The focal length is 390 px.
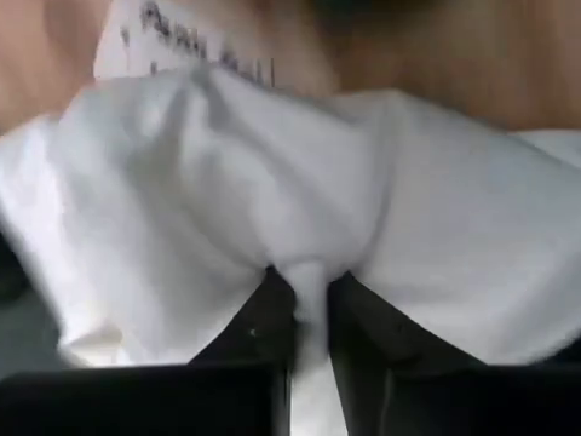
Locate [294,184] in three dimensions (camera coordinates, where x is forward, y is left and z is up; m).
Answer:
(0.110, -0.001, 0.009)

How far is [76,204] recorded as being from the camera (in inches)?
4.39

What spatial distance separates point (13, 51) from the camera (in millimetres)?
122

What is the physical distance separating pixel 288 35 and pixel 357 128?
0.033 meters

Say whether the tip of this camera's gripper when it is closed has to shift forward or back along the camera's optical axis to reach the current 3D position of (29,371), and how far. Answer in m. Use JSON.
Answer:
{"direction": "forward", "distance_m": 0.035}

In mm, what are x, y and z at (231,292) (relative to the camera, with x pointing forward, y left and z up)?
(115, 17, -22)

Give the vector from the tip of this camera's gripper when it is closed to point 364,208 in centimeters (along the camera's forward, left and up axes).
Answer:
(0.2, -1.3, 2.2)

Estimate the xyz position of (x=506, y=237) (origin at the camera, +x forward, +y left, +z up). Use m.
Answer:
(0.111, -0.060, -0.006)

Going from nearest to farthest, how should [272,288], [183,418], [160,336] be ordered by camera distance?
[183,418]
[272,288]
[160,336]

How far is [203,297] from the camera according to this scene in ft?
0.374

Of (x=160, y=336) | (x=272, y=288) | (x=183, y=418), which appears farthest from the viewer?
(x=160, y=336)

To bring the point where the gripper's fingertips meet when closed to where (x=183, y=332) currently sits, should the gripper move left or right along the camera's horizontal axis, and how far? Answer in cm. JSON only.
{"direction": "left", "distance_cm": 3.9}

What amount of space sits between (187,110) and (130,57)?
26 millimetres

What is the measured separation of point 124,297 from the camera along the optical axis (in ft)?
0.373

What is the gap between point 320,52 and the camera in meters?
0.110

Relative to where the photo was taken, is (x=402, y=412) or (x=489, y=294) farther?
(x=489, y=294)

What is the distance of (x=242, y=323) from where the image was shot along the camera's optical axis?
0.072m

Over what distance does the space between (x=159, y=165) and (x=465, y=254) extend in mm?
91

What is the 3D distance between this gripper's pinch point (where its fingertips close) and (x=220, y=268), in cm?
2.9

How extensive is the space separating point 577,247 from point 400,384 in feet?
0.272

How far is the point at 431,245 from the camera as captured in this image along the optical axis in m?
0.113

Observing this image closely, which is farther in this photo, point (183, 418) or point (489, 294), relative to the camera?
point (489, 294)

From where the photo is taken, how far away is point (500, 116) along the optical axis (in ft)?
0.355

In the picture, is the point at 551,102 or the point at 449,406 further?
the point at 551,102

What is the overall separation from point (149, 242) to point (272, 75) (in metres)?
0.060

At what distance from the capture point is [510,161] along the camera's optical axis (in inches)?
4.25

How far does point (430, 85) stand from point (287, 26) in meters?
0.043
